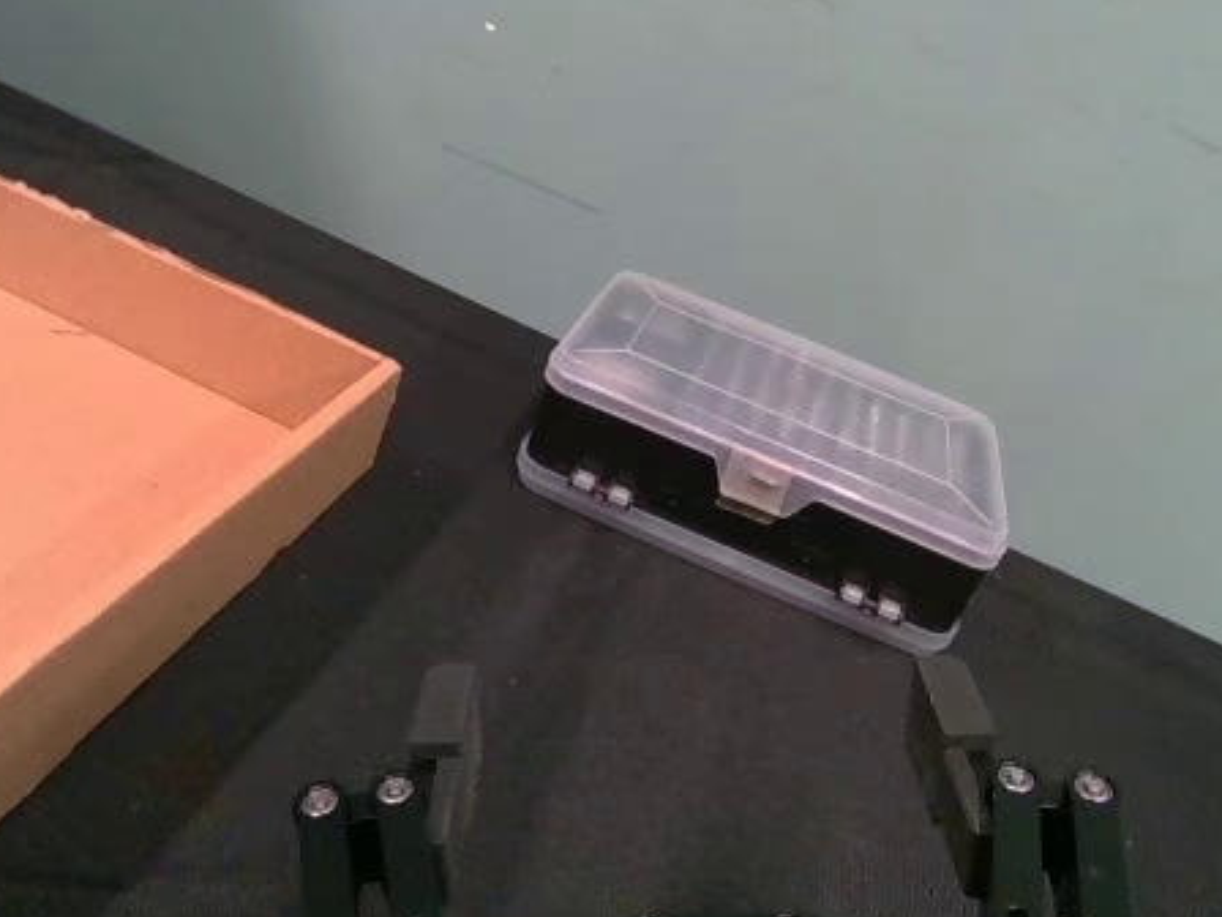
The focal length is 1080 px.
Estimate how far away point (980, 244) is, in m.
0.64
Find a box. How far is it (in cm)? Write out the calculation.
Location: (825, 481)
Opposite edges: (546, 366), (1002, 555)
Size in the image = sqrt((1002 - 546)^2 + (555 - 366)^2) = 494 px
Physical size ≈ 15.2 cm
Depth = focal length * physical size / size in the image = 1080 * 15.2 / 494 = 33.2 cm
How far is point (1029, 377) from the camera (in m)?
0.66
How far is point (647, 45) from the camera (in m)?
0.67
